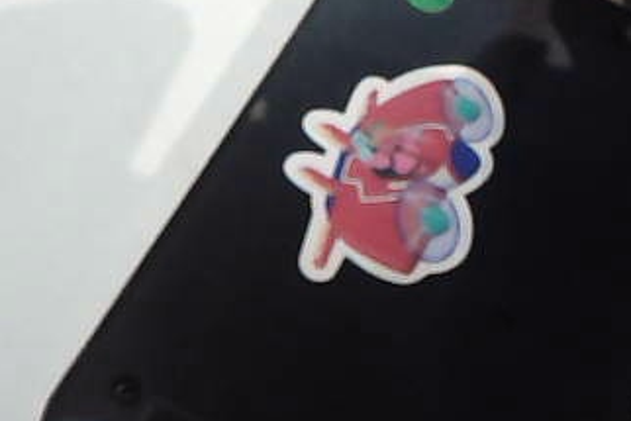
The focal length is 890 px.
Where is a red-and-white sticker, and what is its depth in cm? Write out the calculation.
Pixel: (387, 175)
Endpoints: (285, 174), (490, 174)
Size in the image = 490 - 285 = 205 px
Real size ≈ 3.6 cm
Distance from the camera = focal length × real size / size in the image = 890 × 3.6 / 205 = 15.6 cm
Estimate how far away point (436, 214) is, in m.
0.149
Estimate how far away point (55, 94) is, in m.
0.172
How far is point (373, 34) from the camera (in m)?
0.162
